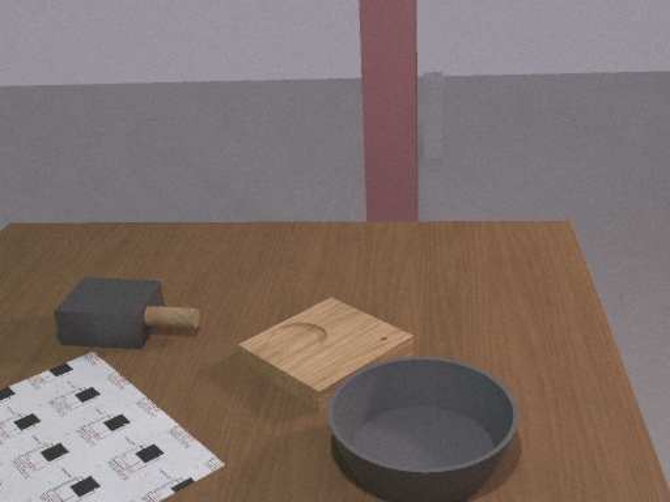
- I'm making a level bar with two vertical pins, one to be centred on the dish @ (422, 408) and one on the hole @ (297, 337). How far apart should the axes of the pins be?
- 16cm.
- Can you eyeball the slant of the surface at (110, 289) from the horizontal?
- 0 degrees.
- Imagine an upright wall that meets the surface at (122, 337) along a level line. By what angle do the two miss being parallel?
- 0 degrees.
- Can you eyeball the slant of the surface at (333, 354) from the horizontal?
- 0 degrees.
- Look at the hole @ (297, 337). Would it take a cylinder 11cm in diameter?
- No.
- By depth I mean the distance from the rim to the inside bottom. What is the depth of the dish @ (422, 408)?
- 4cm.
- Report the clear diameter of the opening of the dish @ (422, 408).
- 13cm.
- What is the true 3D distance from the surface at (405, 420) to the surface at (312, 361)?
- 9cm.
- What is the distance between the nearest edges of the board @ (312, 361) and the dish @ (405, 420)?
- 3cm.
